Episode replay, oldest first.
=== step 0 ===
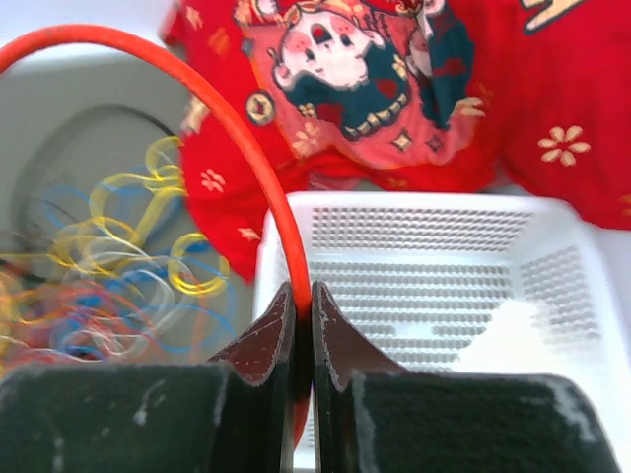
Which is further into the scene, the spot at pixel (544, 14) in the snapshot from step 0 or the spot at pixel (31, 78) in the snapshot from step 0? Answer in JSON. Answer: {"answer": "spot at pixel (31, 78) in the snapshot from step 0"}
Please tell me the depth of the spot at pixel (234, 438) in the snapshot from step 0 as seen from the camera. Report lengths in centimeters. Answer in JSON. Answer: {"answer_cm": 3}
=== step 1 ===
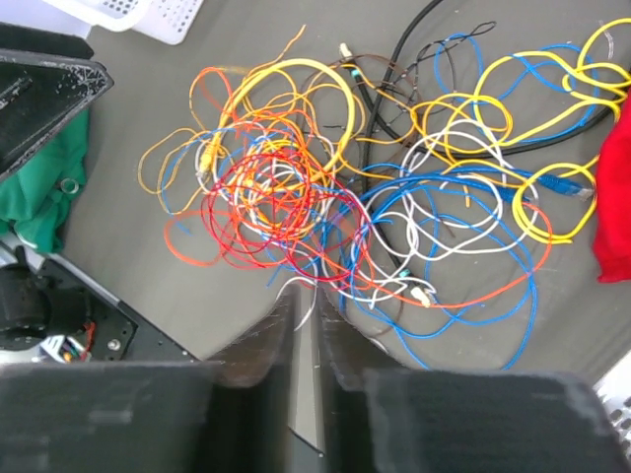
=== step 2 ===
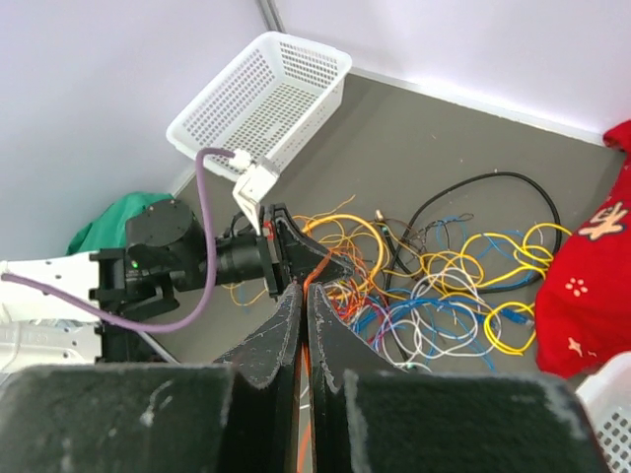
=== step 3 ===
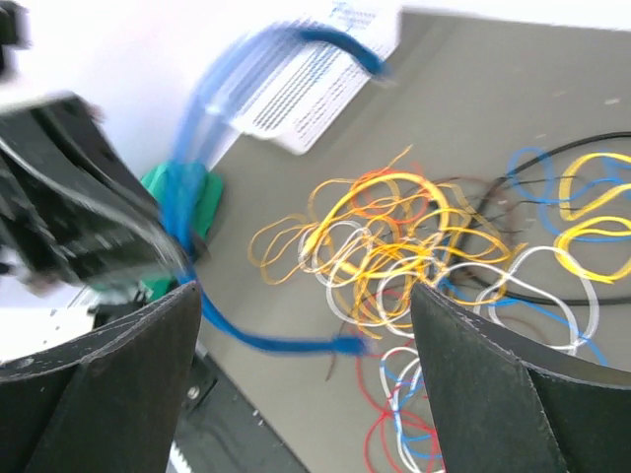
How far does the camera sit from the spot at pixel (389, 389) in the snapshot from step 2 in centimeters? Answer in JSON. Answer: {"answer_cm": 3}
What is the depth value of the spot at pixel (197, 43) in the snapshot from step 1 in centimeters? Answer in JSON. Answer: {"answer_cm": 53}
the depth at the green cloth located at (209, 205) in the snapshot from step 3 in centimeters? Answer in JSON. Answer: {"answer_cm": 70}
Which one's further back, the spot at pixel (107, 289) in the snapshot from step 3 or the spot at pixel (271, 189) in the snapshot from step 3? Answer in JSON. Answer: {"answer": "spot at pixel (271, 189) in the snapshot from step 3"}
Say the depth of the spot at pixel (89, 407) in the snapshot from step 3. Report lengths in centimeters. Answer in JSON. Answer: {"answer_cm": 7}
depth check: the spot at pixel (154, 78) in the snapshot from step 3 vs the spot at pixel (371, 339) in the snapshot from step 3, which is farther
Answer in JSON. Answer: {"answer": "spot at pixel (154, 78) in the snapshot from step 3"}
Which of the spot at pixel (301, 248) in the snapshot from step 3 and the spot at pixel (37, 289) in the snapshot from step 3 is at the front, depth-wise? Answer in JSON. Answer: {"answer": "spot at pixel (37, 289) in the snapshot from step 3"}
